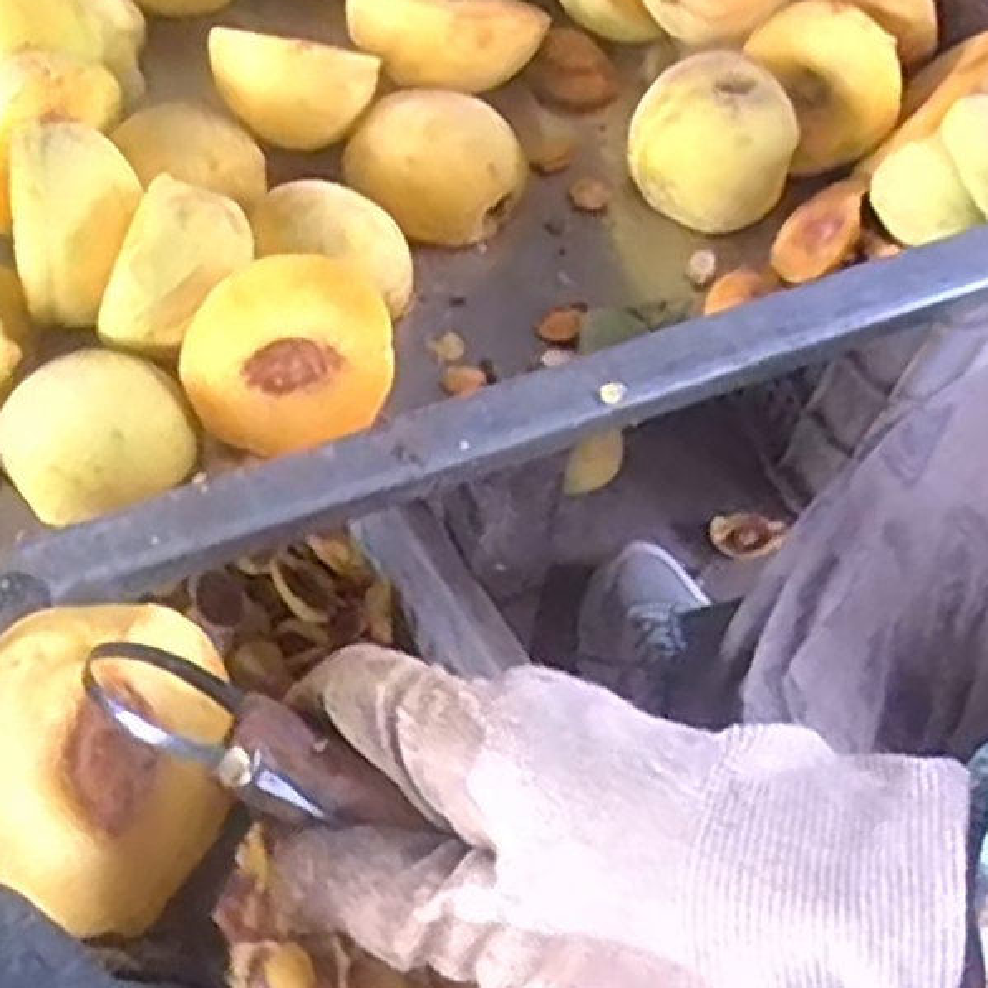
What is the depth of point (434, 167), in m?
0.47
